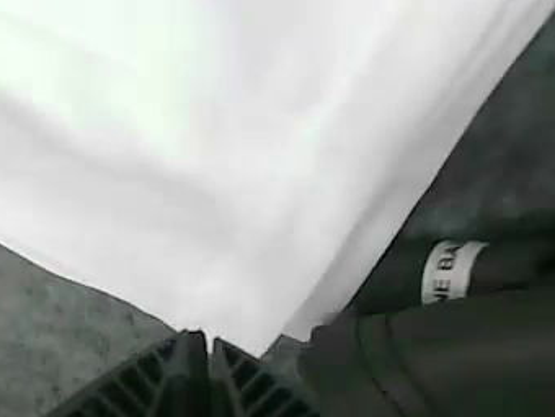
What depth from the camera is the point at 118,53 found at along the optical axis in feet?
0.497

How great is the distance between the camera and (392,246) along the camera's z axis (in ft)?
0.548

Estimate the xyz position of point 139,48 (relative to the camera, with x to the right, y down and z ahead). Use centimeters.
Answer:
(-2.8, -3.3, 15.0)

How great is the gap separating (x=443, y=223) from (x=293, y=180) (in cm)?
3.4

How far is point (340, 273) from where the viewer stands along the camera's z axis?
0.173 metres

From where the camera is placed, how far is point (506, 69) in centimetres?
14.2

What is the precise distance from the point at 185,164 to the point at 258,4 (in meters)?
0.040

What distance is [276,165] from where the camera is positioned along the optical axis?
0.526 ft

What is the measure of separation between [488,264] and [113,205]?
8.5cm

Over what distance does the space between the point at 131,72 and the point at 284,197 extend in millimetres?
42

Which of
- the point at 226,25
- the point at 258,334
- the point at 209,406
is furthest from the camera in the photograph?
the point at 258,334

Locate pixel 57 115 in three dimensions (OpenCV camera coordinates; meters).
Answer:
(-0.048, -0.020, 0.162)

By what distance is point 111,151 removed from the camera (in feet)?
0.540

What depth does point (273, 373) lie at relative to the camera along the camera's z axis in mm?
117

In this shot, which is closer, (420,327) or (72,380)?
(420,327)

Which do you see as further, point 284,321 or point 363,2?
point 284,321

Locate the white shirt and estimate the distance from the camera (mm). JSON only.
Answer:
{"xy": [129, 56], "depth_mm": 152}

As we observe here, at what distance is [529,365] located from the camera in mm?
154
